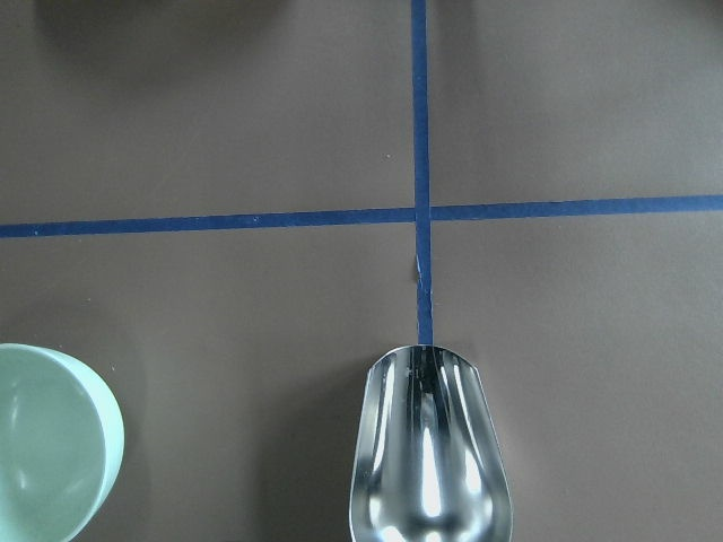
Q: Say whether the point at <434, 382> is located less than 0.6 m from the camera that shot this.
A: Yes.
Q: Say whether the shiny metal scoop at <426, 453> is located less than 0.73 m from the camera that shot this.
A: Yes.
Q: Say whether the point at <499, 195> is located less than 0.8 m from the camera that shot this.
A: Yes.
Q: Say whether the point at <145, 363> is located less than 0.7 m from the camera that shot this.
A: Yes.
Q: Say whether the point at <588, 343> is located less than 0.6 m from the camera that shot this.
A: Yes.
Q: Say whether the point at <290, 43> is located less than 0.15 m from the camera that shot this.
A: No.
